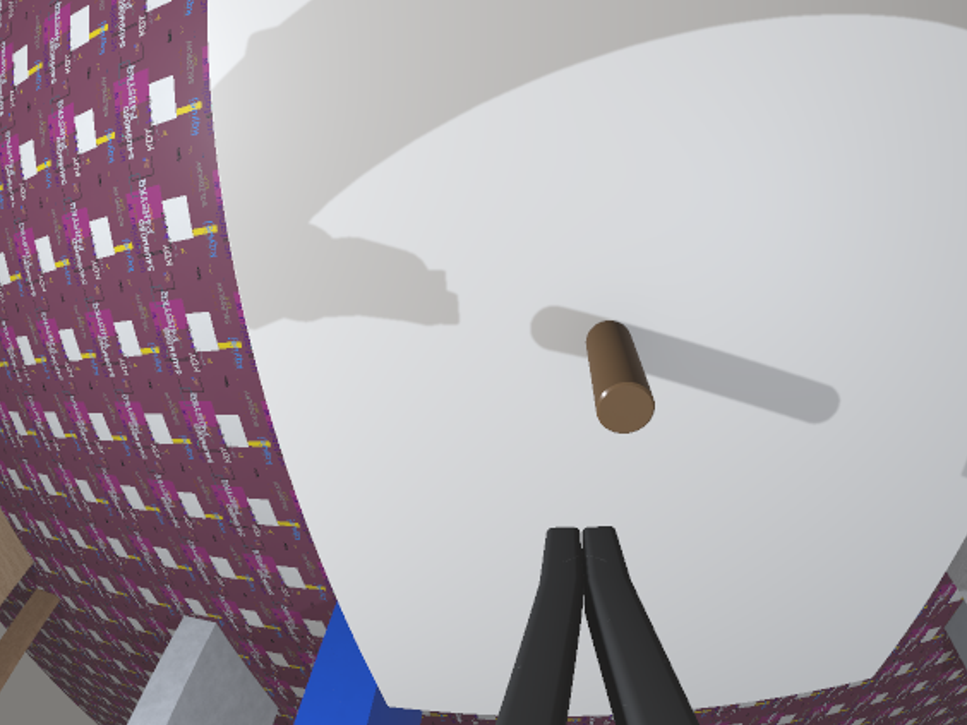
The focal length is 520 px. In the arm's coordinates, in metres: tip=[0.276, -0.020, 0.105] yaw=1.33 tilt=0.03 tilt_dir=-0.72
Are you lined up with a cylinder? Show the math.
Cylinder: at (618, 379)
Spot straight below the gripper: (566, 336)
Error right in the image ~ 0.020 m
Error up in the image ~ 0.010 m (as if seen from straight overhead; perspective puts the point's pixel below the landing spot)
Image right, in the arm's axes = (cos(yaw), sin(yaw)) = (cos(1.33), sin(1.33)) = (0.238, 0.971)
Image up, in the arm's axes = (-sin(yaw), cos(yaw)) = (-0.971, 0.238)
Move = error right * image right + error up * image up = 0.020 * (0.238, 0.971) + 0.010 * (-0.971, 0.238) = (-0.005, 0.022) m
Goal = tip + move = (0.276, -0.020) + (-0.005, 0.022) = (0.271, 0.002) m
Distance to move = sqrt((-0.005)**2 + 0.022**2) = 0.023 m
Lined up (within 0.02 m)? 0.023 >= 0.02, so no
